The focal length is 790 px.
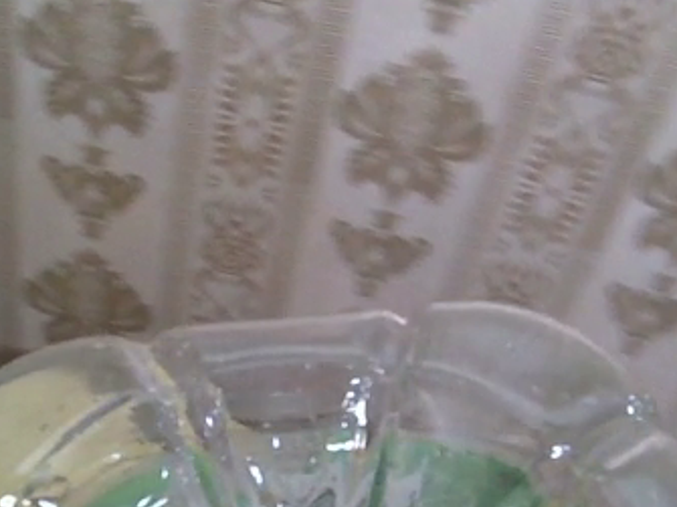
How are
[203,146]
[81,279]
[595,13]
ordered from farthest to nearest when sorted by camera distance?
[81,279], [203,146], [595,13]

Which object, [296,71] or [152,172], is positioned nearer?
[296,71]

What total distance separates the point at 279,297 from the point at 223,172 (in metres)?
0.073

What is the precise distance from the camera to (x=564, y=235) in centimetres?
38.0

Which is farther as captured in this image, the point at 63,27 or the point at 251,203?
the point at 251,203

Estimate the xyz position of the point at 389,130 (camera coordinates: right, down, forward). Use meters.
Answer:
(0.022, -0.054, 0.361)

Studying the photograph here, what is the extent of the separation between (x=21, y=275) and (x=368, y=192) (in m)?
0.189

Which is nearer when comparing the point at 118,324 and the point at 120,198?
the point at 120,198

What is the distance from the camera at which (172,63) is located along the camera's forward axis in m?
0.351

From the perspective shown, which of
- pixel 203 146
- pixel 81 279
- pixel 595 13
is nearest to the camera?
pixel 595 13

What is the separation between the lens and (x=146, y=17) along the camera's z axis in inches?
13.47

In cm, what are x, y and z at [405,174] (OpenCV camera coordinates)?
(3.1, -3.6, 37.0)

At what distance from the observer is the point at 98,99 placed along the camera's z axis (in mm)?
361

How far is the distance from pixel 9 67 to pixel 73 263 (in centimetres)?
10.1

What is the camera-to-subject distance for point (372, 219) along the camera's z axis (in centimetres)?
38.2

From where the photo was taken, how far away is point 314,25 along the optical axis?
34.0cm

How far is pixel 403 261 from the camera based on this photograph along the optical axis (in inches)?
15.45

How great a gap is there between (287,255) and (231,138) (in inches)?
2.57

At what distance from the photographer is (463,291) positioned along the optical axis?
0.400m

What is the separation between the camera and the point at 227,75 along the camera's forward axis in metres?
0.352

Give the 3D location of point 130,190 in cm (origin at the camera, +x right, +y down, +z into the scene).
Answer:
(-10.1, -3.0, 38.3)

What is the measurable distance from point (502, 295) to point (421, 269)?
44 millimetres

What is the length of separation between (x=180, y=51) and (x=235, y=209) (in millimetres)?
77
